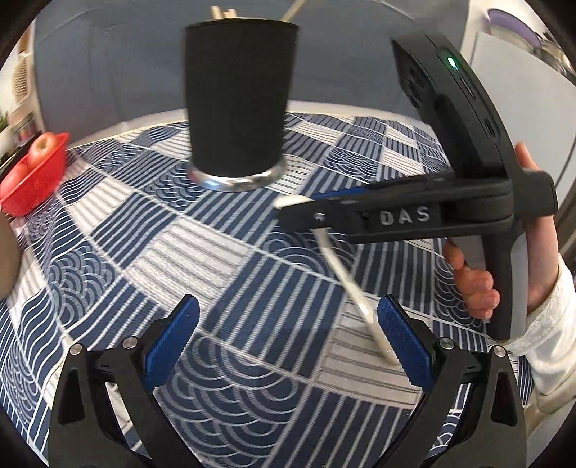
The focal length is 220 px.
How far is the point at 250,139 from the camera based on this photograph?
0.183 meters

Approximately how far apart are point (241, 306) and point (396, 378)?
0.373ft

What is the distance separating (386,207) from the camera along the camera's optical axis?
0.270 ft

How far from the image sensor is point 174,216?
0.179 m

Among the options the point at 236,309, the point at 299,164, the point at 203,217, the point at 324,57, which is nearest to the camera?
the point at 236,309

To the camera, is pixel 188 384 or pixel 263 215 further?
pixel 263 215

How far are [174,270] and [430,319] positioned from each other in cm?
19.9

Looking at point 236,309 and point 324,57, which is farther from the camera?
point 324,57

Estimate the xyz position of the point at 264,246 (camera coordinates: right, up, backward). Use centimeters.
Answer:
(-1.8, -0.9, -17.0)

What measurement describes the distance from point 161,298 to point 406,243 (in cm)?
21.1

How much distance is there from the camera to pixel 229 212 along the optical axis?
0.622 feet

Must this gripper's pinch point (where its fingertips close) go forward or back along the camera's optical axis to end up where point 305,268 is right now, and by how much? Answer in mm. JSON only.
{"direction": "forward", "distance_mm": 30}

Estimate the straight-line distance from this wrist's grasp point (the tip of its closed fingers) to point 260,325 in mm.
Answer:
27

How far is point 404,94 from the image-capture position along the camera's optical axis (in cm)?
47.2

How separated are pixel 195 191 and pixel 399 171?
10.82 inches

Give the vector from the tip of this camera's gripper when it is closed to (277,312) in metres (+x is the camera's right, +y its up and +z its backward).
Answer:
(-0.006, -0.015, -0.005)

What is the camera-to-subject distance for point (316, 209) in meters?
0.131

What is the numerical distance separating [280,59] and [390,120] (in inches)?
17.49

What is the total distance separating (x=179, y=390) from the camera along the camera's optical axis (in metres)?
0.092

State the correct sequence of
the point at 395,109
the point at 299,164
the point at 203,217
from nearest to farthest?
the point at 203,217 < the point at 299,164 < the point at 395,109

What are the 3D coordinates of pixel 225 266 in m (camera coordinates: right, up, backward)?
(-0.045, -0.023, -0.154)

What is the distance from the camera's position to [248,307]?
135 mm

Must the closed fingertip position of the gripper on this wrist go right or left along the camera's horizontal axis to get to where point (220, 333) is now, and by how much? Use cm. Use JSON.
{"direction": "left", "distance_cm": 4.0}

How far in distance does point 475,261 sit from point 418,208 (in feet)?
0.251

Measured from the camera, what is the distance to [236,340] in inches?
4.71

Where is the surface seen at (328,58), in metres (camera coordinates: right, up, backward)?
(0.090, 0.386, -0.367)

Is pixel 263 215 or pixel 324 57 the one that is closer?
pixel 263 215
